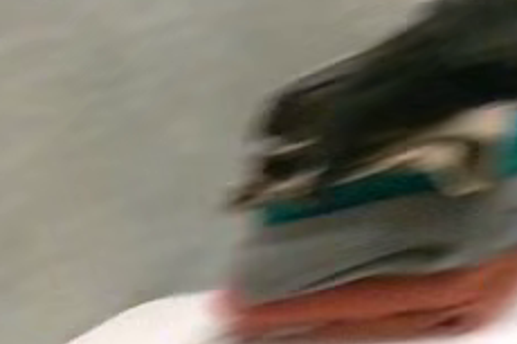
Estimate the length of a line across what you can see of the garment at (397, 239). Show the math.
Real size ≈ 4.7 cm
Edges: (391, 201), (403, 272)
Apparent size = sqrt((403 - 391)^2 + (272 - 201)^2) = 72 px
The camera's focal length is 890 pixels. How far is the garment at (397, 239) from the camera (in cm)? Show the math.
Depth = focal length * real size / apparent size = 890 * 4.7 / 72 = 58.1 cm
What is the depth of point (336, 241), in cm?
59.6
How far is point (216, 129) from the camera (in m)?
1.163
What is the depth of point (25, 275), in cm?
88.3
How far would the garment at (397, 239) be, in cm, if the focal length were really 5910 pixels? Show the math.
Depth = focal length * real size / apparent size = 5910 * 4.7 / 72 = 385.8 cm
